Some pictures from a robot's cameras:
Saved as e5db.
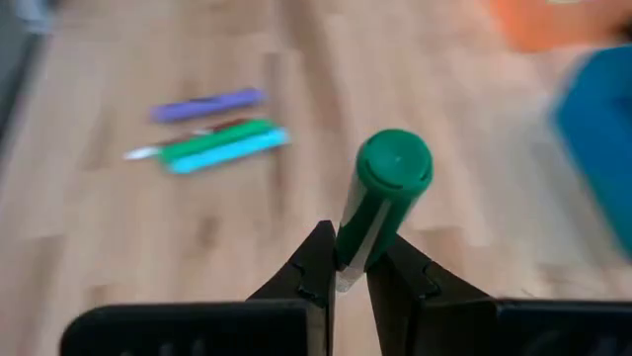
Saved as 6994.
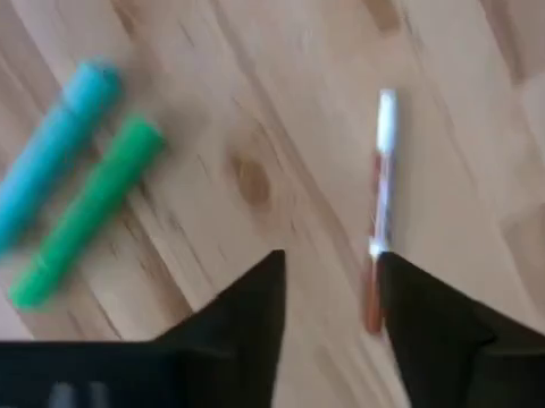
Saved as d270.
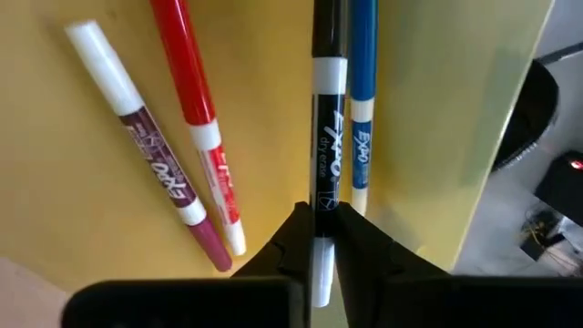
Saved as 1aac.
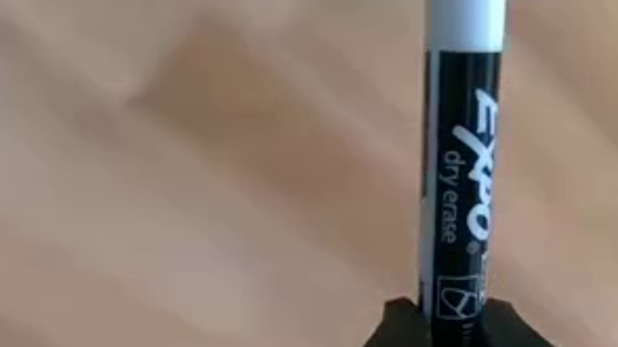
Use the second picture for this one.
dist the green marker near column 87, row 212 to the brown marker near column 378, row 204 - 15.9 cm
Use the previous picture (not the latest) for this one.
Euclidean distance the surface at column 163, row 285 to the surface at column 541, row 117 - 18.3 cm
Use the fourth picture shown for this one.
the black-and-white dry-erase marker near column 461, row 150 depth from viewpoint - 9.1 cm
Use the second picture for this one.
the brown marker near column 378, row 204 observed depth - 20.7 cm
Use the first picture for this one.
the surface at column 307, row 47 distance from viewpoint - 40.2 cm
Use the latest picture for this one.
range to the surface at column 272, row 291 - 22.9 cm
